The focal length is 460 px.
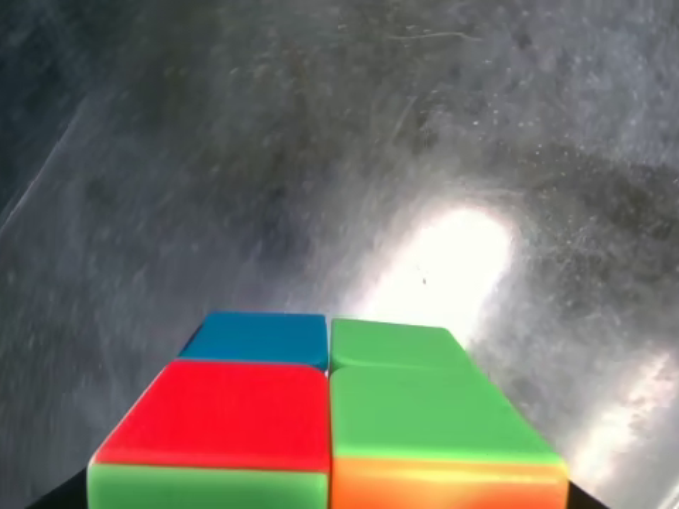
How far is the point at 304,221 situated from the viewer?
8.54 inches

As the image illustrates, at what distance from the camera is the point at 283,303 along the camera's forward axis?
0.726 feet

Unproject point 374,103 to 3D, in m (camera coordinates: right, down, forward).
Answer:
(0.016, -0.068, 0.212)

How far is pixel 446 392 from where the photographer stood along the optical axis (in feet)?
0.227

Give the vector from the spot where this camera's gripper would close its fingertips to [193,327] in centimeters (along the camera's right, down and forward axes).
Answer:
(-6.8, 0.4, 12.1)

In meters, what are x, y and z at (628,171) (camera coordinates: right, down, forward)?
(0.138, -0.039, 0.223)

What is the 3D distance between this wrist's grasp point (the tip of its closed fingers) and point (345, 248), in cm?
12.6

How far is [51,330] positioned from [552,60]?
26.6 cm

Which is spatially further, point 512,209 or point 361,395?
point 512,209

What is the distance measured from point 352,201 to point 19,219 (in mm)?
154

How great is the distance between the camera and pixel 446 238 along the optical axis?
0.729ft

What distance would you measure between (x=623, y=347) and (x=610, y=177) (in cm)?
8.5

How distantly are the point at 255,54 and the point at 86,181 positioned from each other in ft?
0.314

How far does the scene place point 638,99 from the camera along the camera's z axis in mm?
219

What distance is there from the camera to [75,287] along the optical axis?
214 mm

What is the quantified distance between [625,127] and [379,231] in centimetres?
12.5

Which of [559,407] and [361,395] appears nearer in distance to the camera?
[361,395]

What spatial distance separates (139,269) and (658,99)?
0.838ft

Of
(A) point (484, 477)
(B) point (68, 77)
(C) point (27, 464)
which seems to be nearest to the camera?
(A) point (484, 477)

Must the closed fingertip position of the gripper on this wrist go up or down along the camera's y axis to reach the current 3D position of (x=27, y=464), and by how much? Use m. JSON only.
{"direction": "down", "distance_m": 0.073}

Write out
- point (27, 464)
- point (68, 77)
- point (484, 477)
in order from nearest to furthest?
point (484, 477), point (68, 77), point (27, 464)

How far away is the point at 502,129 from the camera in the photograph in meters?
0.217

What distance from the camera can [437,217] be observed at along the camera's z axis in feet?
0.724

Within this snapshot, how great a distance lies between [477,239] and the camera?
223mm

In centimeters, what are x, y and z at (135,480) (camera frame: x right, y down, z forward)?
(-2.3, 2.5, 5.0)

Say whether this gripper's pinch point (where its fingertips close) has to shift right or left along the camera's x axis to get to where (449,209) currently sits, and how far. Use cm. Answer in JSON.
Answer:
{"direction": "right", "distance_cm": 5.4}
